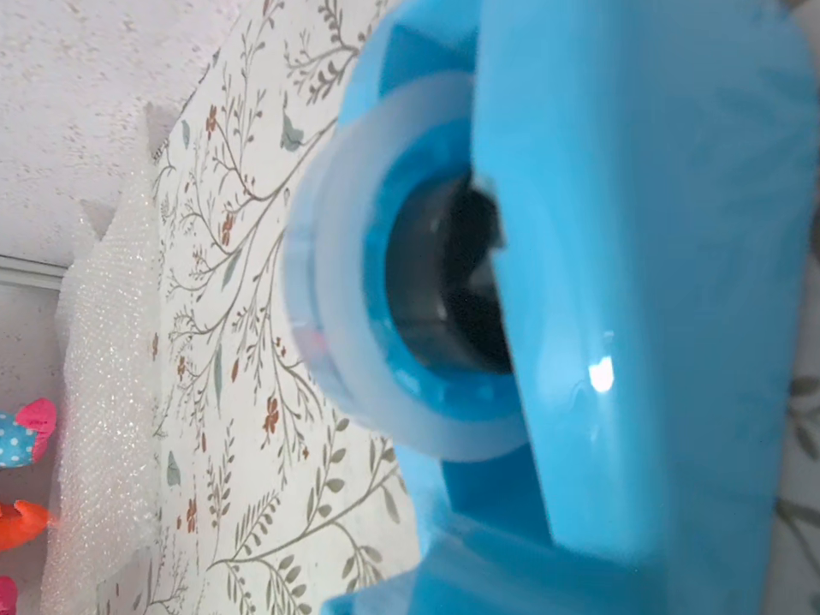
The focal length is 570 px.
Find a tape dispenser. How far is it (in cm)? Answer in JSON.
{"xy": [603, 321], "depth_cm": 5.6}
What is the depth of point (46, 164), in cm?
52.9
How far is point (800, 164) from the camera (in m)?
0.072
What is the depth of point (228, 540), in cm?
24.2
